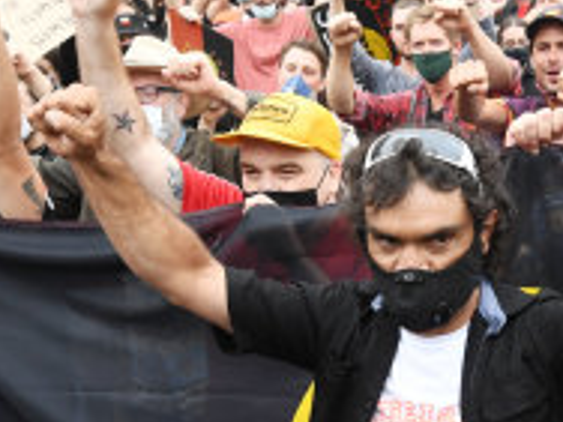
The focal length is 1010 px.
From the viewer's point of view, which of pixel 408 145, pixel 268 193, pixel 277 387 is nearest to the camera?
pixel 408 145

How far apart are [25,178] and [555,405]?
1.68 metres

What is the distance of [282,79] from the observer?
499 cm

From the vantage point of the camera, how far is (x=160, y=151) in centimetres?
304

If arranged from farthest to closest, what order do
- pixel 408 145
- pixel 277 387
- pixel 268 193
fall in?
pixel 268 193, pixel 277 387, pixel 408 145

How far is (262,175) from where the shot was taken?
10.4 feet

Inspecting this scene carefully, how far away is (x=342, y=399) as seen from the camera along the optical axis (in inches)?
79.4

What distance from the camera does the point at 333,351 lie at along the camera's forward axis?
203cm

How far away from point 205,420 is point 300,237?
0.54 m

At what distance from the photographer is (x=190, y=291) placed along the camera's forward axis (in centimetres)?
218

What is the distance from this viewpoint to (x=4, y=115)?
9.05 feet

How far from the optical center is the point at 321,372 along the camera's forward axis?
6.76ft

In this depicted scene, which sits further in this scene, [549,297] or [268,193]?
[268,193]

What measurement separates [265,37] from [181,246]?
5.29m

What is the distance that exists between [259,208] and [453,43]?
2.52 meters

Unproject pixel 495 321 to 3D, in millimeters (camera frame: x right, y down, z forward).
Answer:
(411, 213, 1915)

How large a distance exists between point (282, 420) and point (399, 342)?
0.71 metres

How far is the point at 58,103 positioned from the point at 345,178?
0.64 metres

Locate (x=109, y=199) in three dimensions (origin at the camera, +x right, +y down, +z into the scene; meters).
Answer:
(-0.36, -0.02, 2.14)

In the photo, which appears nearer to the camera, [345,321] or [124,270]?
[345,321]

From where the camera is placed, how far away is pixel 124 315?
103 inches

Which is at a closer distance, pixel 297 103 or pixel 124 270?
pixel 124 270

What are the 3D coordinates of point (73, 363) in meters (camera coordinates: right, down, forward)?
(-0.54, 0.40, 2.67)
